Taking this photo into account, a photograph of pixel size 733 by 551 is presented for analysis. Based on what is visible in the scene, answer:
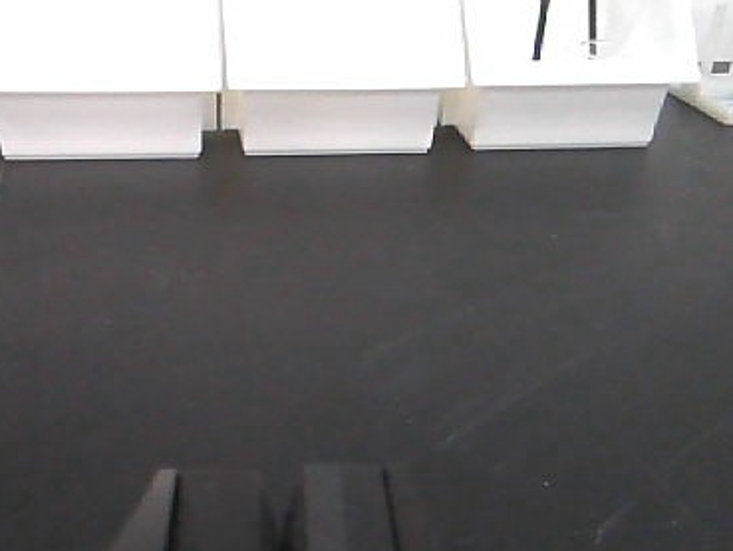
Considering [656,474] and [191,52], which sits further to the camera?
[191,52]

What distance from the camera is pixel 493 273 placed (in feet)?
1.717

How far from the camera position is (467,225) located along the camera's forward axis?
1.880 feet

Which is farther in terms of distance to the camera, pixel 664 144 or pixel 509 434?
pixel 664 144

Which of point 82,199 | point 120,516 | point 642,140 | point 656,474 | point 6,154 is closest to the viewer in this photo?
point 120,516

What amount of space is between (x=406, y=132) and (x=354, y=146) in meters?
0.035

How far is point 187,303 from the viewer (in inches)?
18.55

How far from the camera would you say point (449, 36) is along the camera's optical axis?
0.638 m

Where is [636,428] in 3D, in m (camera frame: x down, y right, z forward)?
(0.062, 0.108, 0.411)

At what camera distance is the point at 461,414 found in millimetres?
409

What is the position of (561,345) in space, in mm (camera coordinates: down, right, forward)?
(32, 89, 464)

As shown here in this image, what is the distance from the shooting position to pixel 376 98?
2.094ft

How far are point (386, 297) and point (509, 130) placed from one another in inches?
8.97

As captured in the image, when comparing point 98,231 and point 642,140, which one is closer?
point 98,231

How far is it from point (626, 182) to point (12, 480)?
43.6cm

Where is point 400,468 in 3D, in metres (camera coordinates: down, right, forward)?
(0.072, 0.013, 0.373)

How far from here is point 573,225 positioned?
1.913 feet

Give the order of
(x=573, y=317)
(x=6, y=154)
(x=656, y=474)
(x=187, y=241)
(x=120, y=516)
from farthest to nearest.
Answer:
(x=6, y=154)
(x=187, y=241)
(x=573, y=317)
(x=656, y=474)
(x=120, y=516)

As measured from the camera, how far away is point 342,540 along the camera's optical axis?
9.5 centimetres

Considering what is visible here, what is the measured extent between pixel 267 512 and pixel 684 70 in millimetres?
618

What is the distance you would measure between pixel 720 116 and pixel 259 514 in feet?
2.379

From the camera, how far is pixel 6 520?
1.091ft
